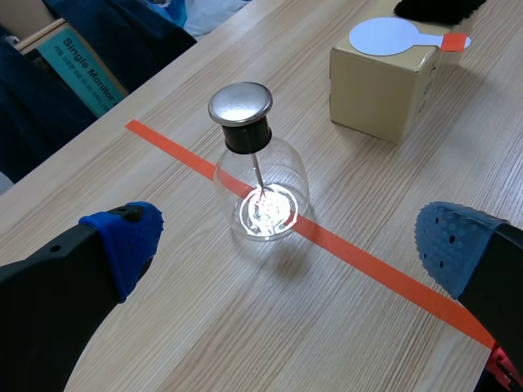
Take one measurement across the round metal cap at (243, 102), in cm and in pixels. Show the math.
Physical span ≈ 4.8 cm
Edges: (208, 110), (271, 97)
Span in the image = √((271 − 208)² + (110 − 97)²) = 64 px
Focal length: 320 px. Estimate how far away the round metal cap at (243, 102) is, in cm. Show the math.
Distance from the camera = focal length × physical span ÷ span in the image = 320 × 4.8 ÷ 64 = 24.0 cm
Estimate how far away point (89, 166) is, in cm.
46.8
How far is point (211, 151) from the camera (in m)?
0.435
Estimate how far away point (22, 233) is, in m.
0.421
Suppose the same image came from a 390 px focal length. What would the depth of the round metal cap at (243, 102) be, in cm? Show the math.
Distance from the camera = focal length × physical span ÷ span in the image = 390 × 4.8 ÷ 64 = 29.2 cm
